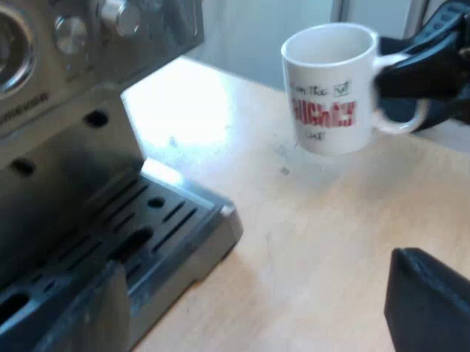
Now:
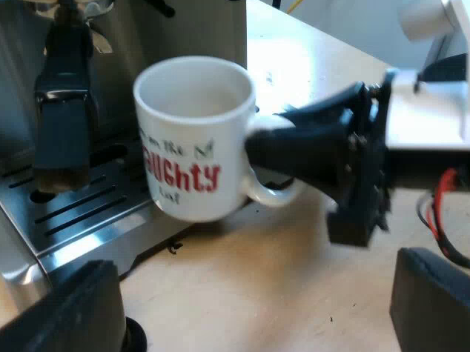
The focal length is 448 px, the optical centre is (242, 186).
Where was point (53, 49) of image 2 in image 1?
out of view
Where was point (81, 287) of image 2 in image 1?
on the gripper
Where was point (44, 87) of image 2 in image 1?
out of view
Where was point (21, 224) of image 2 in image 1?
out of view
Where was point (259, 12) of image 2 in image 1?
hidden
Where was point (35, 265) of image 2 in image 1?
out of view
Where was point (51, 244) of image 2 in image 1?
out of view
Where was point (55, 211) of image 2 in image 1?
out of view
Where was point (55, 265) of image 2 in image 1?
out of view
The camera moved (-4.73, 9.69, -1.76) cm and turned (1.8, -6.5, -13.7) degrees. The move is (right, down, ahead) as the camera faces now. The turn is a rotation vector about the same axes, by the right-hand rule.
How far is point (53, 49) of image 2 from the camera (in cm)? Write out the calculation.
Same point in image 1: out of view, so can't triangulate
Depth by eye ≈ 23.3 cm
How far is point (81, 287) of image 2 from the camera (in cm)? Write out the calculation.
Same point in image 1: it moves with the camera, so can't triangulate
Depth by eye ≈ 9.8 cm
